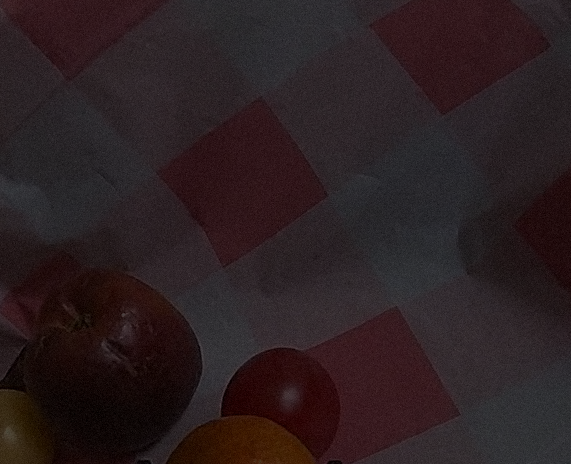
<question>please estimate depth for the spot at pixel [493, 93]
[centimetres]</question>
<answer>18.8</answer>
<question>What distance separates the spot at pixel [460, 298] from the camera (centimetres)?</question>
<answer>18.3</answer>
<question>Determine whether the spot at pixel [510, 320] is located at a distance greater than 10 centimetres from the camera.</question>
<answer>Yes</answer>
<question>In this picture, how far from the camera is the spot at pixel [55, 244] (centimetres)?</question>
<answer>22.6</answer>
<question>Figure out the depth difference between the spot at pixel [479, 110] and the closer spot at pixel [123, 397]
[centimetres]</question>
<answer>3.0</answer>
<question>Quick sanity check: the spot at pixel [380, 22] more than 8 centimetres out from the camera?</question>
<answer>Yes</answer>
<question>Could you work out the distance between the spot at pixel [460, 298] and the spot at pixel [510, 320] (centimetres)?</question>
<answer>2.3</answer>
